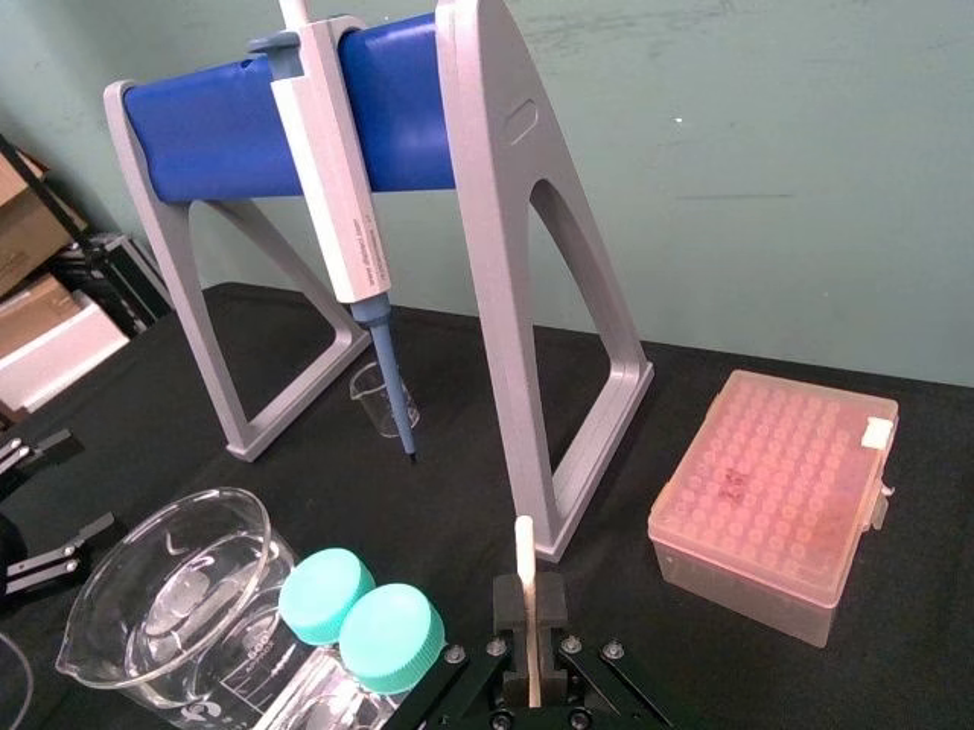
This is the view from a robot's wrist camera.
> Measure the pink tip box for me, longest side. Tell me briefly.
Roughly 0.123 m.
